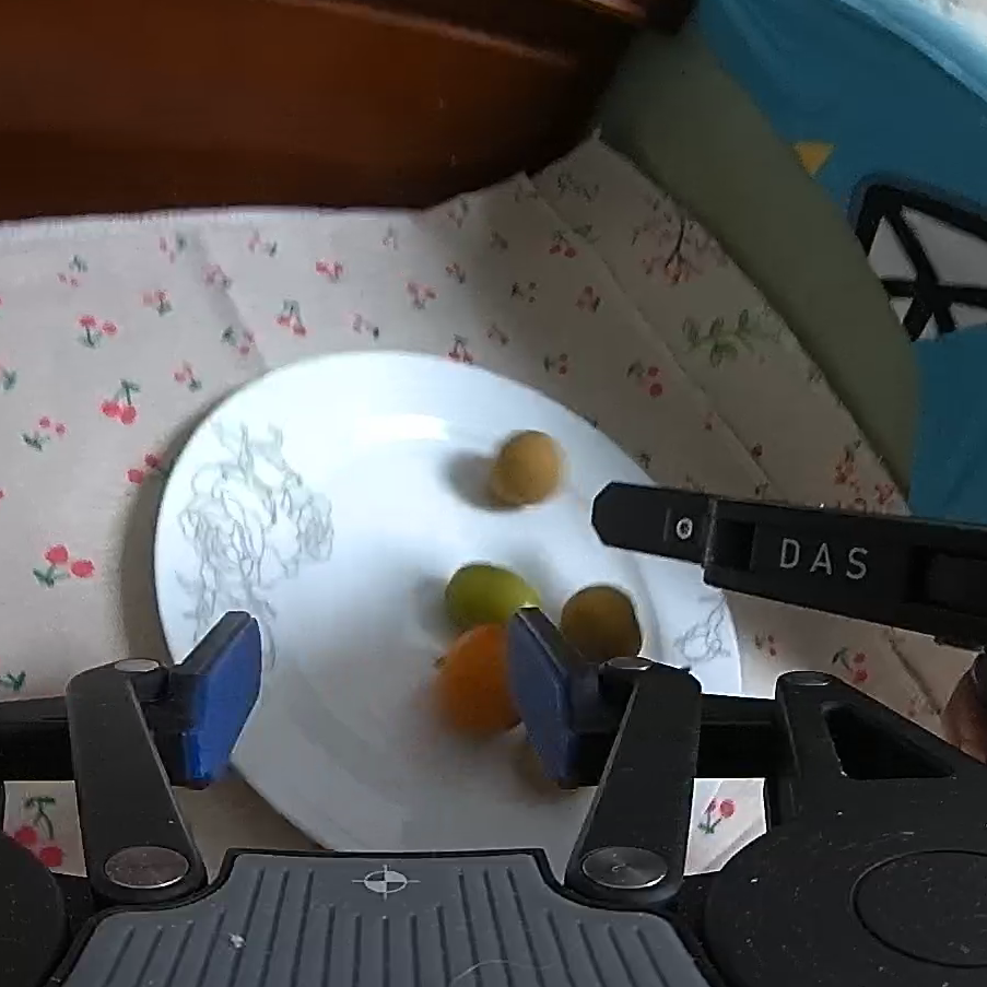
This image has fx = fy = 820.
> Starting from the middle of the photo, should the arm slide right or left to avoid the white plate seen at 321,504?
right
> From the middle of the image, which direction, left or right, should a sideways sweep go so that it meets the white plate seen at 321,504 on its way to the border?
left
